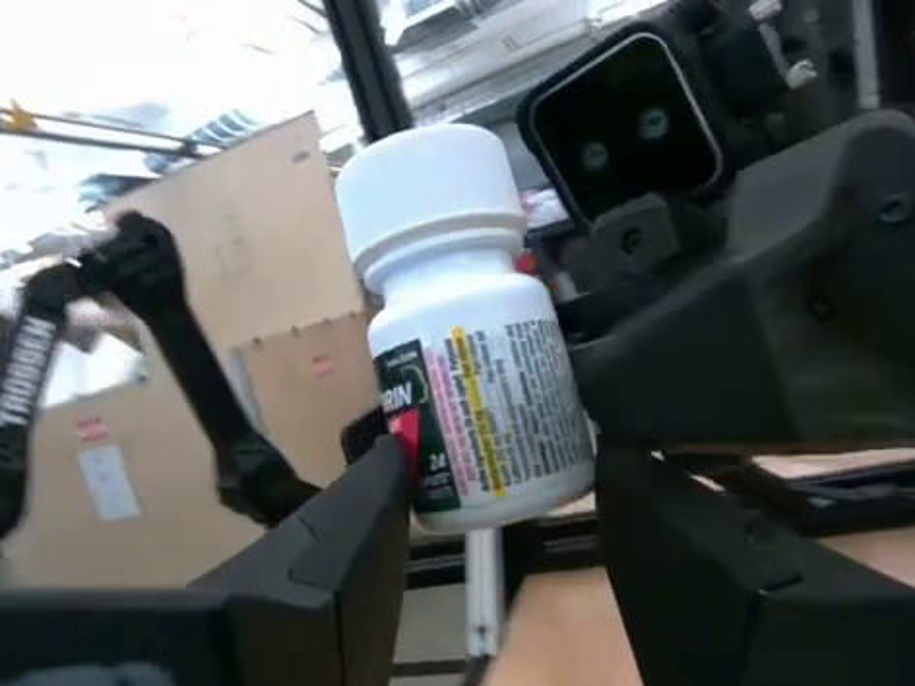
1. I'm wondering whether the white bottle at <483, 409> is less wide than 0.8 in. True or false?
false
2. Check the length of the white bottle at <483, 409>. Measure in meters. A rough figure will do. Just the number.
0.07
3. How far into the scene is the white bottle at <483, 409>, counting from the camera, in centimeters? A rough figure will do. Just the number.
10
